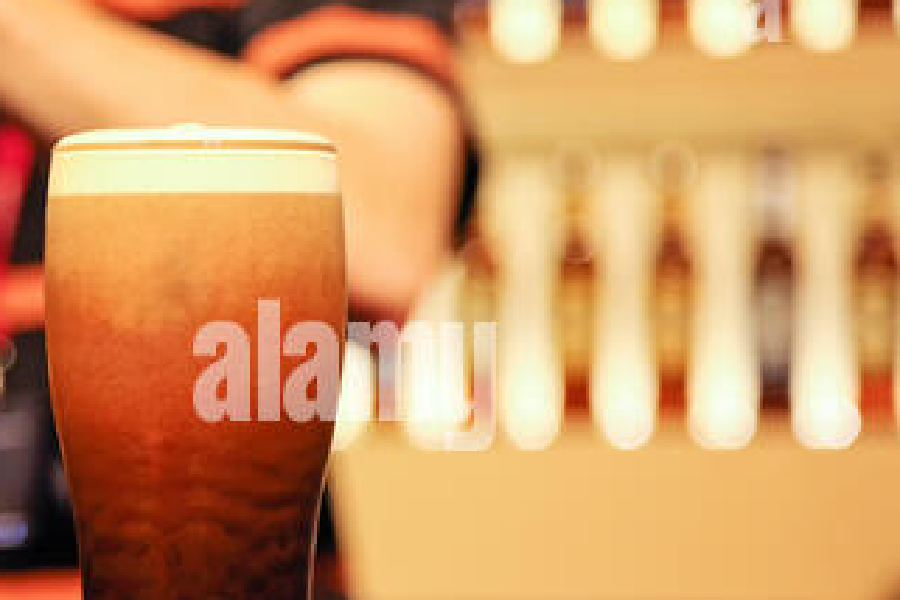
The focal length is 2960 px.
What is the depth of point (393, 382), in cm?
267.5
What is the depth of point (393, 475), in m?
2.524
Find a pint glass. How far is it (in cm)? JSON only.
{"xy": [158, 424], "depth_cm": 89.0}
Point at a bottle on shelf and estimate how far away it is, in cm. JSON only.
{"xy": [876, 292], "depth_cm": 273.2}
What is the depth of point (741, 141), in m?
2.588
